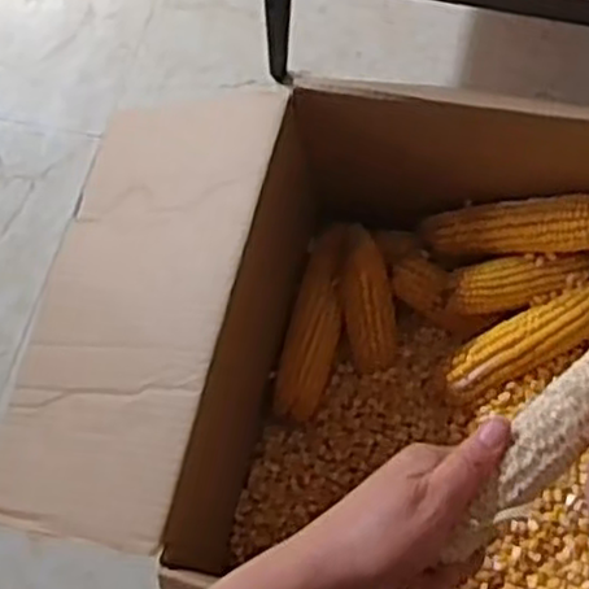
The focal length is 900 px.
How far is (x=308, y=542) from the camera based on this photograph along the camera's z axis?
419 millimetres

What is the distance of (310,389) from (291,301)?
9.1 cm

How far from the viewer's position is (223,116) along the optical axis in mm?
796

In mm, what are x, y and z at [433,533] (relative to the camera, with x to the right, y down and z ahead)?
(65, 112, 415)

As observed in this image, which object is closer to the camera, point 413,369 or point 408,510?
point 408,510

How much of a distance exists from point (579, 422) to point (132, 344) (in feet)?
1.337

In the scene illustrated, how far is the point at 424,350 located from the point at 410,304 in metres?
0.050

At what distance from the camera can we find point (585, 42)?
107.0cm

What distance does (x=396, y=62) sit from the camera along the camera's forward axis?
112.7 cm

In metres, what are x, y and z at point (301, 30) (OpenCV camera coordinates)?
(0.011, -0.338, 1.164)

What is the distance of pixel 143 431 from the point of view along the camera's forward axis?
2.280ft

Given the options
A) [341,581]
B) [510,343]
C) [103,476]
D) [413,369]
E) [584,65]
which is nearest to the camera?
[341,581]

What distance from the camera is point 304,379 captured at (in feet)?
2.894

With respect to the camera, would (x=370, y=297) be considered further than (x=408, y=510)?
Yes

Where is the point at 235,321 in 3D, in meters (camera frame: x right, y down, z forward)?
(-0.045, 0.021, 0.722)

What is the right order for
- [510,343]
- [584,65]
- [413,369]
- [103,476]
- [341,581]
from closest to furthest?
1. [341,581]
2. [103,476]
3. [510,343]
4. [413,369]
5. [584,65]

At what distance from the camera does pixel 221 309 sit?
71.2 cm

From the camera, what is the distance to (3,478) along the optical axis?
75.2cm

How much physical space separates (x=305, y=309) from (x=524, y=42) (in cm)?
46.5

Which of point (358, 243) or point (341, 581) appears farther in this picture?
point (358, 243)

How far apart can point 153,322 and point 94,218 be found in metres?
0.143

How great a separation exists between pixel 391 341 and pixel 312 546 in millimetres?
491

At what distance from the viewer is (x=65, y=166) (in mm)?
1136
